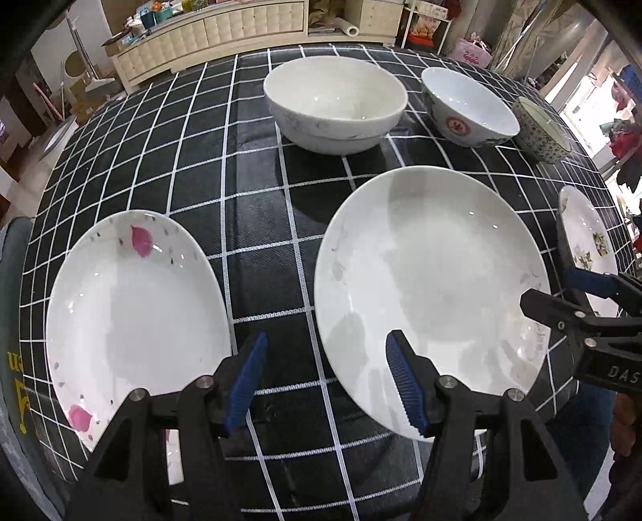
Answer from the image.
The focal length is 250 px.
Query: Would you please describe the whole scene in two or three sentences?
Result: Several mostly white plates and bowls are spread out on a dark surface with a white grid pattern. Two black gripper jaws with blue pads reach in from the bottom of the view. Behind the table there is a cream-coloured piece of furniture and a cluttered room.
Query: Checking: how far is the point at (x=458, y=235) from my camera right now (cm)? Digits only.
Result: 16.6
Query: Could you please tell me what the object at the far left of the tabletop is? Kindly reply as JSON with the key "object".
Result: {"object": "white oval plate with pink petal designs"}
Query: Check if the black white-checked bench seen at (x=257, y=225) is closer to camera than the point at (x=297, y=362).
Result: no
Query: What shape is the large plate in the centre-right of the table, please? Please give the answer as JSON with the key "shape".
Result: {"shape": "round"}
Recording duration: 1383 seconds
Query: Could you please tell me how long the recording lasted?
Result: 1383 seconds
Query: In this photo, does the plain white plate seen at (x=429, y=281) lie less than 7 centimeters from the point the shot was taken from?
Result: no
